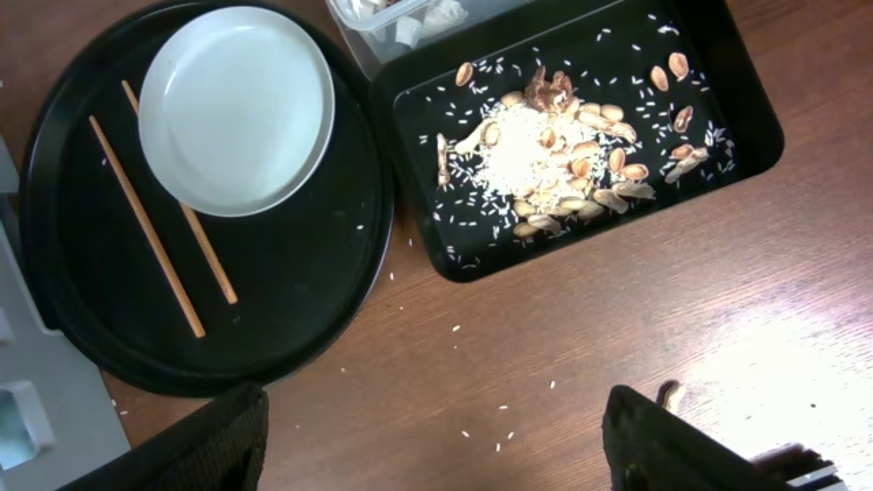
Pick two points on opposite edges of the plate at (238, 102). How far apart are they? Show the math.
Physical size: about 18.2 cm
Edge pixels: (139, 111), (333, 111)
Apparent size = 333 - 139 = 194 px
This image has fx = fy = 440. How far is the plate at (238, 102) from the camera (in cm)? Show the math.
Distance from the camera = focal length * physical size / apparent size = 440 * 18.2 / 194 = 41.3 cm
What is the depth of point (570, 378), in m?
0.367
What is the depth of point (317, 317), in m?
0.392
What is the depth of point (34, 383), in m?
0.369
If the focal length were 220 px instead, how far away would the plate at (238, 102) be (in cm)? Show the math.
Distance from the camera = focal length * physical size / apparent size = 220 * 18.2 / 194 = 20.6 cm
